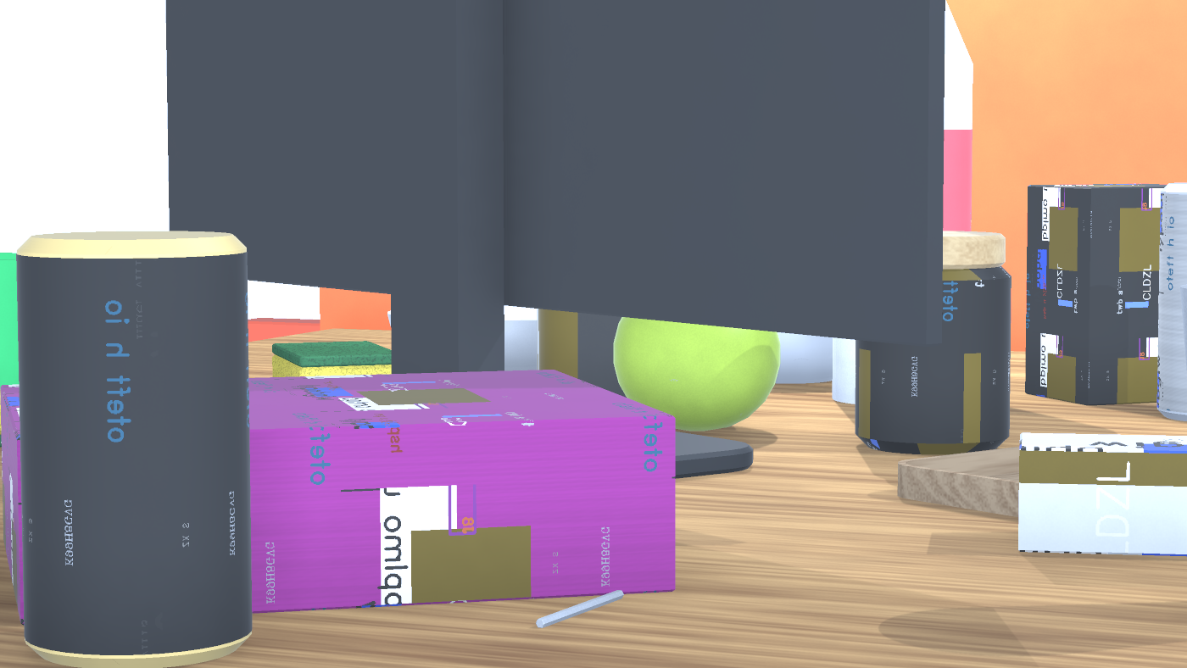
**Distance to the box at pixel (x=1093, y=292) exceeds distance to the point at (x=835, y=641) by how much?
1. 61.4 centimeters 2. 31.8 centimeters 3. 8.6 centimeters 4. 16.5 centimeters**
1.

**Quick one: depth of the jar at pixel (x=949, y=375)?
1. 1104.1 centimeters 2. 116.2 centimeters 3. 521.2 centimeters 4. 246.1 centimeters**
2.

**Depth reading at the monitor at pixel (x=573, y=164)?
1. 66.0 centimeters 2. 108.8 centimeters 3. 40.0 centimeters 4. 179.3 centimeters**
2.

**Could you check which is nearer to the camera, the point at (x=319, y=180) or the point at (x=803, y=647)?
1. the point at (x=319, y=180) 2. the point at (x=803, y=647)**
2.

**Looking at this photo, what's the depth of the point at (x=420, y=348)?
1. 175.5 centimeters 2. 114.3 centimeters**
2.

